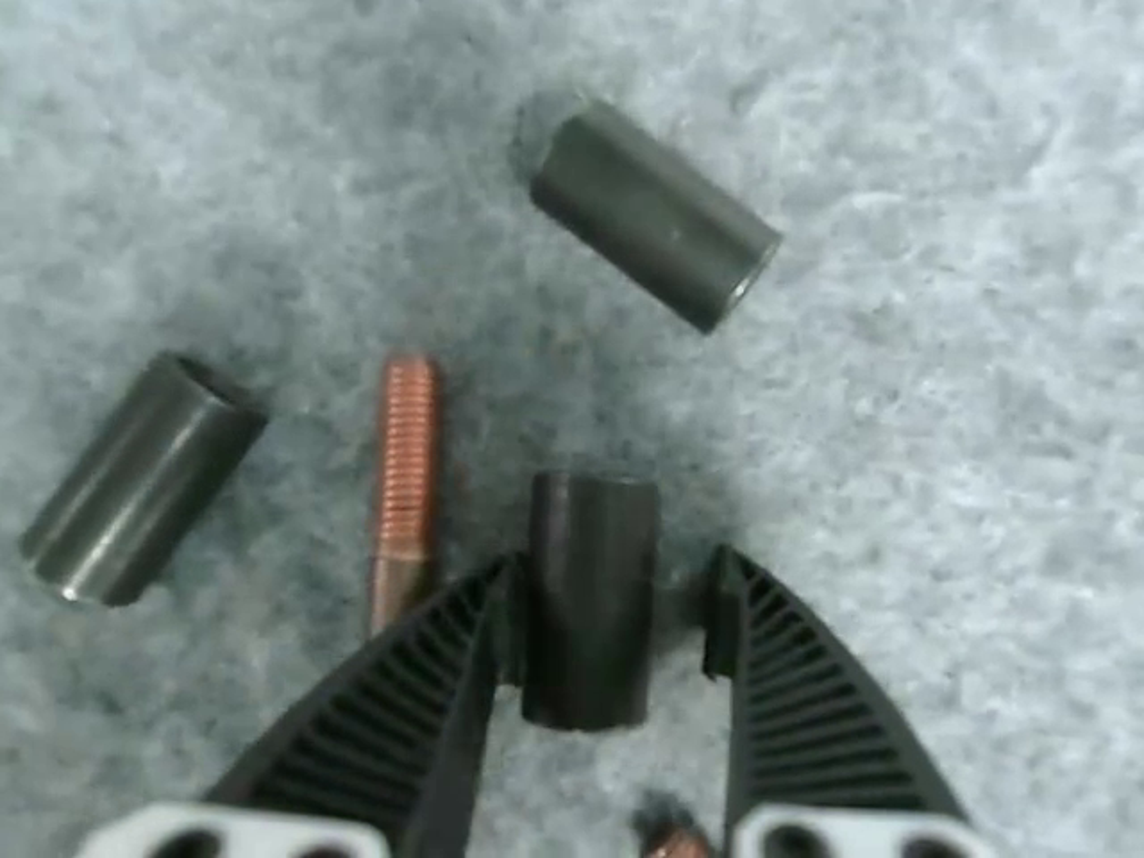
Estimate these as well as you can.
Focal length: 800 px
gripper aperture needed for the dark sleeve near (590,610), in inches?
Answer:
0.7 in
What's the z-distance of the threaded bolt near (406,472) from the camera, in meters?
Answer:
0.117 m
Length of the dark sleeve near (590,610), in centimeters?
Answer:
3.4 cm
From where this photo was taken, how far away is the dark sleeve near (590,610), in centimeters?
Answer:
10.9 cm
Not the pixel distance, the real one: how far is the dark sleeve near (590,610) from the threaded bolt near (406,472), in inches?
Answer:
1.3 in
